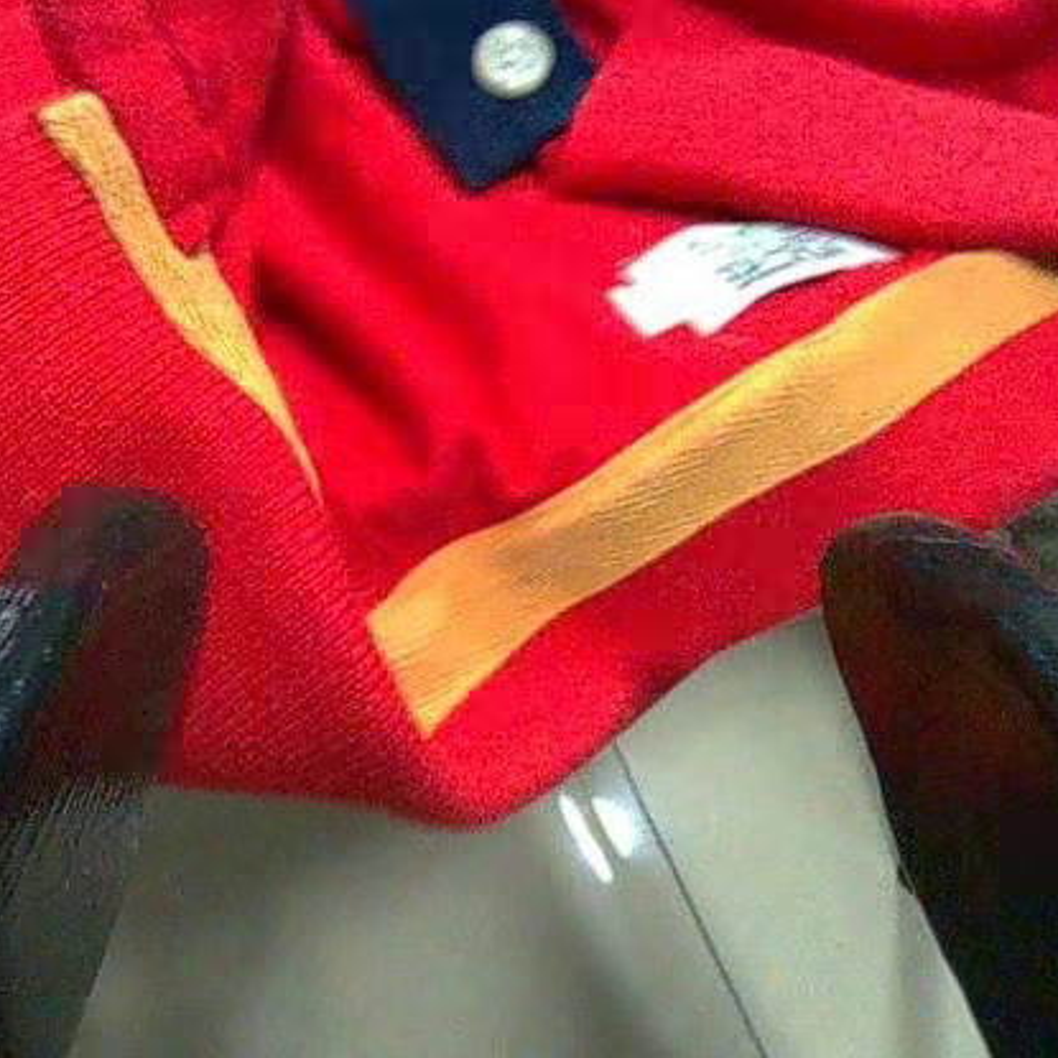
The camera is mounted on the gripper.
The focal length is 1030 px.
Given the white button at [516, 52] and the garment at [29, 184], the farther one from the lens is the white button.
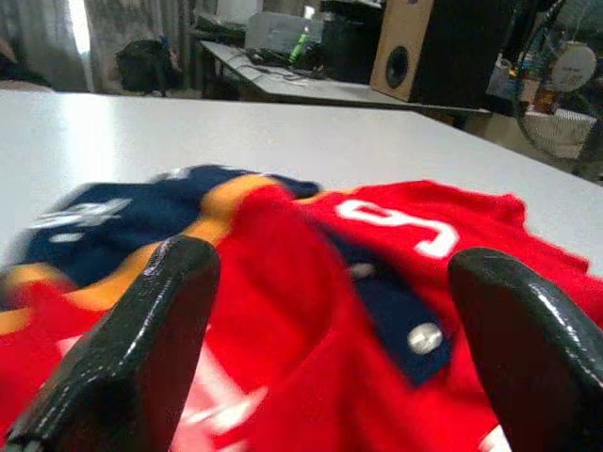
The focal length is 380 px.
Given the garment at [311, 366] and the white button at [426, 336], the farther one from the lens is the white button.
